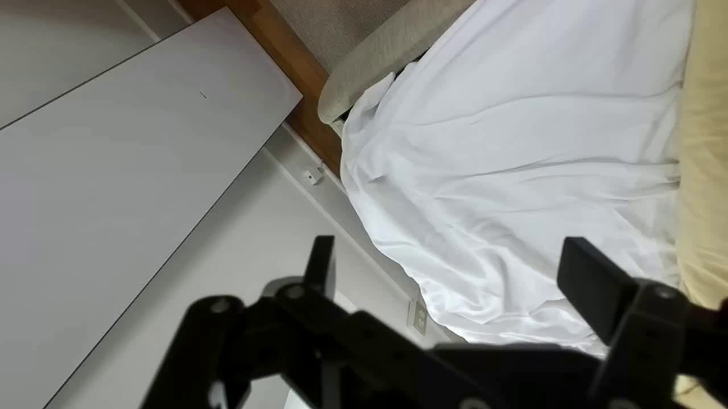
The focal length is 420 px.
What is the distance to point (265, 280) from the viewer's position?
1.083 metres

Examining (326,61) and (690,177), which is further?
(326,61)

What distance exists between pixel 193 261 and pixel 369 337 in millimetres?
939

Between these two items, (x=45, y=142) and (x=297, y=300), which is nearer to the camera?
(x=297, y=300)

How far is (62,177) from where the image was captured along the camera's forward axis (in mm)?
722

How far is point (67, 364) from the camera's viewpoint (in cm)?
63.6

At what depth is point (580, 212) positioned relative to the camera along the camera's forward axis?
63.1cm

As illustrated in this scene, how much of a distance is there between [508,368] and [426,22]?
2.273 ft

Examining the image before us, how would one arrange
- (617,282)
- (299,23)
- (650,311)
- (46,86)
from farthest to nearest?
(299,23), (46,86), (617,282), (650,311)

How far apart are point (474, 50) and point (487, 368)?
52.8 centimetres

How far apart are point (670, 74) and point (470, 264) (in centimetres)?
38.0

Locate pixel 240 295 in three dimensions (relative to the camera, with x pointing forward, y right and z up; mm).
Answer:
(1002, -302, -213)

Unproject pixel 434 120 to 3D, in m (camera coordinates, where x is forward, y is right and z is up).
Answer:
(0.599, 0.097, 0.123)

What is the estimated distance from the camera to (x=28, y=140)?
0.700 metres

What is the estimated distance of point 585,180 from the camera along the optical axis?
0.603m

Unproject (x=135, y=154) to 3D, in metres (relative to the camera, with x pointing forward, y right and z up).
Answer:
(0.841, -0.464, 0.104)

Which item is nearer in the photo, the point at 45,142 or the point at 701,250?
the point at 701,250

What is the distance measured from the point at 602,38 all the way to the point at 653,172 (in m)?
0.205

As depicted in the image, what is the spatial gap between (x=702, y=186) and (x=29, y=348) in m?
0.940

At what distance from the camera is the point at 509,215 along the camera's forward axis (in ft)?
2.164

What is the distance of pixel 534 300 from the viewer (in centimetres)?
73.2

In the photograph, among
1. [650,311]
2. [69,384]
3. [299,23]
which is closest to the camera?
[650,311]

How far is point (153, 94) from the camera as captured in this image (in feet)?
3.033
